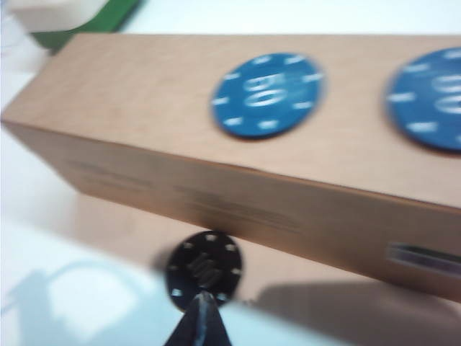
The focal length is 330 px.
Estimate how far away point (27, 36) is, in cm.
36.7
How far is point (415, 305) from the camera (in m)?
0.13
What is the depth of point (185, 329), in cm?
8.2
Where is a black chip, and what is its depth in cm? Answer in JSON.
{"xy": [203, 269], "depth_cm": 15.9}
